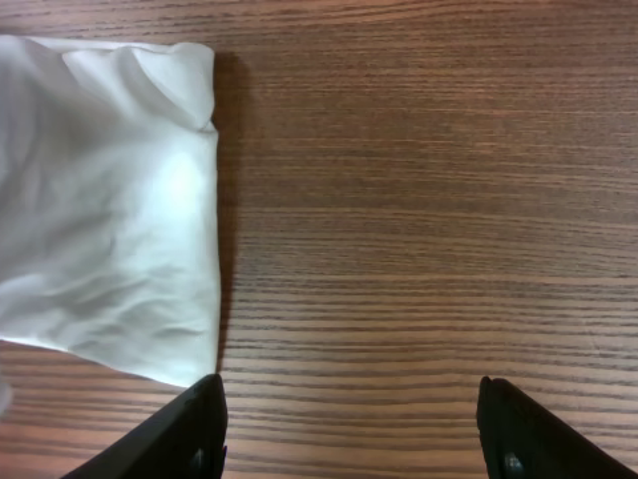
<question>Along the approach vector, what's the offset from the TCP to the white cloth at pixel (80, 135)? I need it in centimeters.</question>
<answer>14.8 cm.</answer>
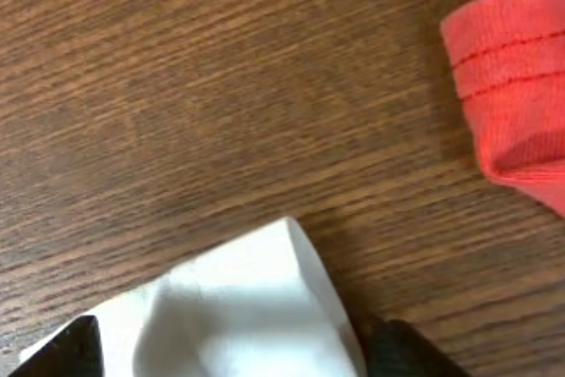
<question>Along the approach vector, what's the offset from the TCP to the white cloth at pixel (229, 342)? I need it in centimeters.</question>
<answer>0.8 cm.</answer>
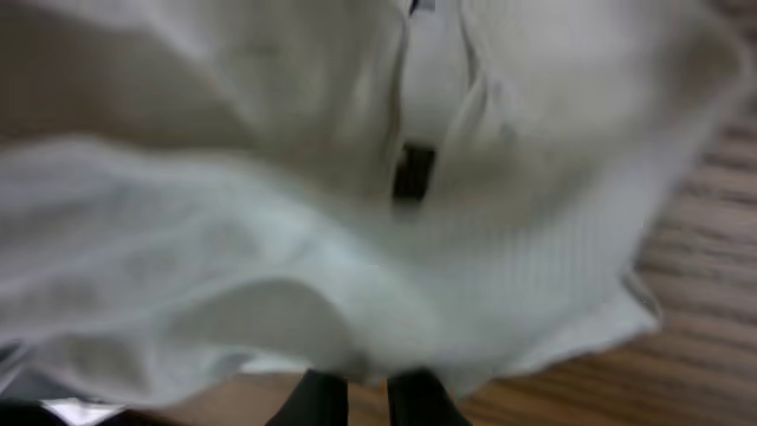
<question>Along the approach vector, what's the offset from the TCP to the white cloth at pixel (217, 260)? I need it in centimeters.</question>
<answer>1.0 cm.</answer>
